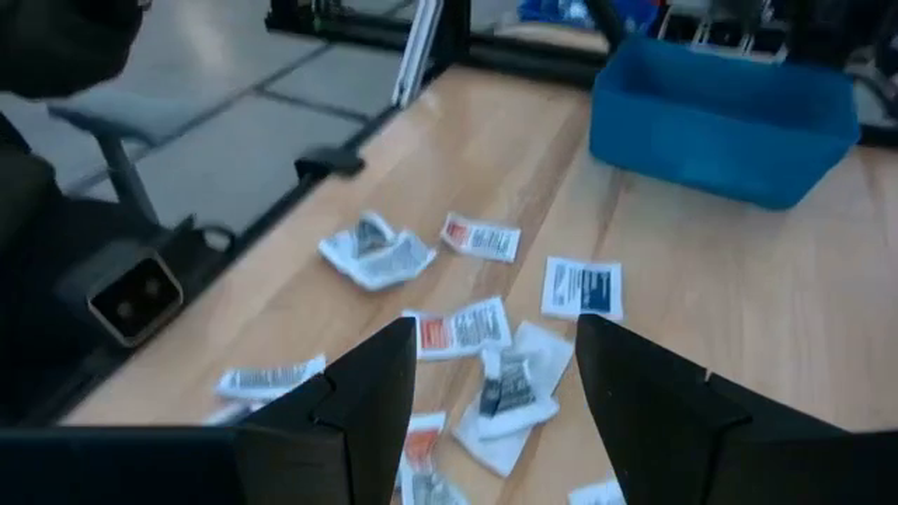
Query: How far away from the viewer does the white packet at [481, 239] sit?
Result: I'd say 33cm.
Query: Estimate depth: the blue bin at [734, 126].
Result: About 33cm from the camera.
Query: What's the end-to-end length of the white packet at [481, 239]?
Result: Looks like 6cm.
